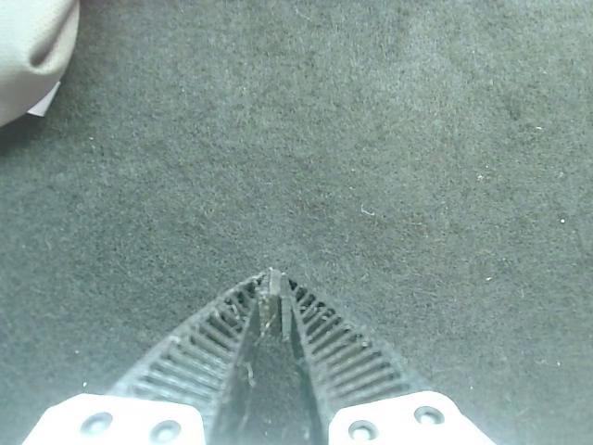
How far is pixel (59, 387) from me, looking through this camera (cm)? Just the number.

13.4

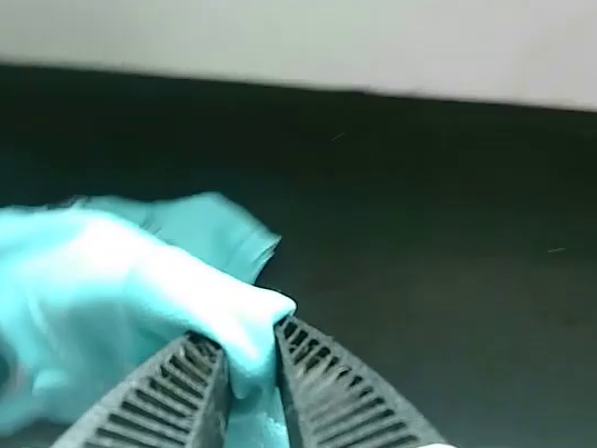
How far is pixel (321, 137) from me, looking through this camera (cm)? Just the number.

40.7

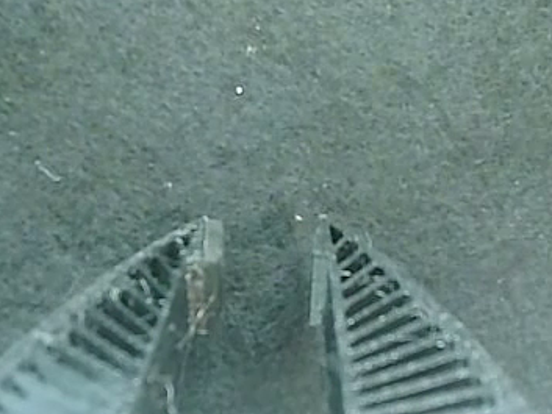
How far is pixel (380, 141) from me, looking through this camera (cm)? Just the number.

13.8

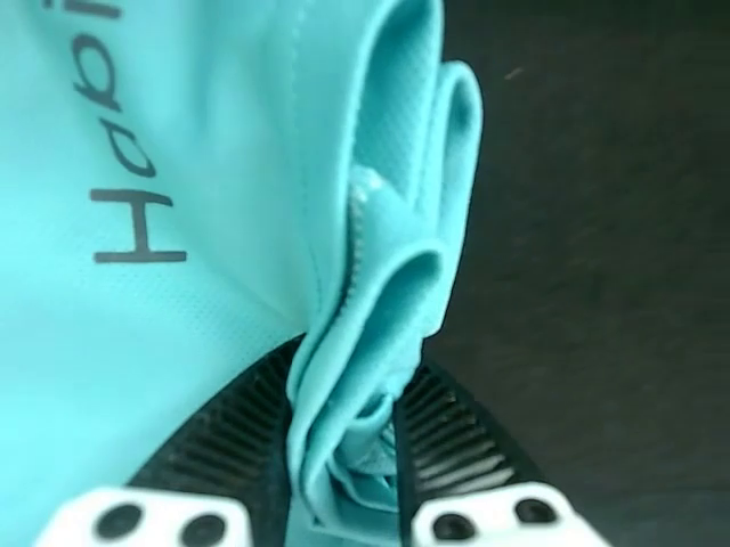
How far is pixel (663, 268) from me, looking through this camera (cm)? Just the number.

14.4

